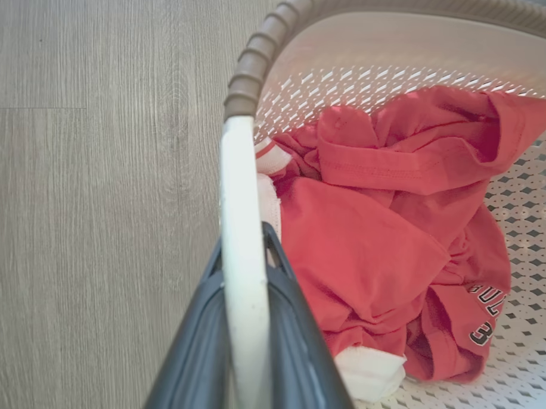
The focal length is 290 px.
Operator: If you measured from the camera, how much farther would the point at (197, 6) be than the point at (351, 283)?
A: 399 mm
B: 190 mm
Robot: B: 190 mm
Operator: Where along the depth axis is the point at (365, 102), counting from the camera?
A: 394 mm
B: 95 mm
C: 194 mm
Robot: C: 194 mm
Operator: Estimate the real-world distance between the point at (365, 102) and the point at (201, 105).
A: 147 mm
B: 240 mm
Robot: B: 240 mm
